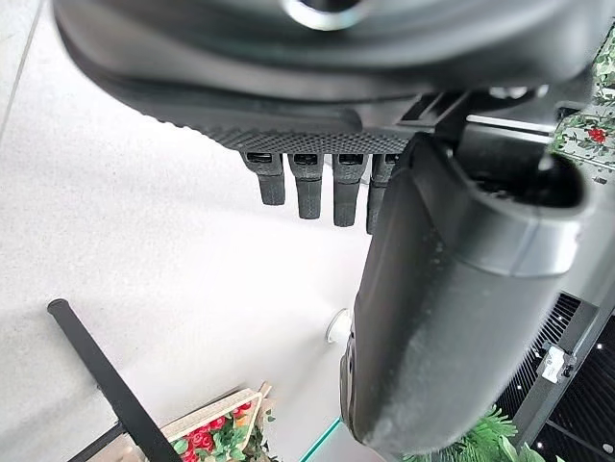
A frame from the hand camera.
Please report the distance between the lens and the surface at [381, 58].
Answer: Approximately 4.5 centimetres.
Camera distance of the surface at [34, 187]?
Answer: Approximately 44.8 centimetres.
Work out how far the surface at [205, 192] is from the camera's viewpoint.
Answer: Approximately 70.1 centimetres.
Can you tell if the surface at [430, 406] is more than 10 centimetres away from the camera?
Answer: No.
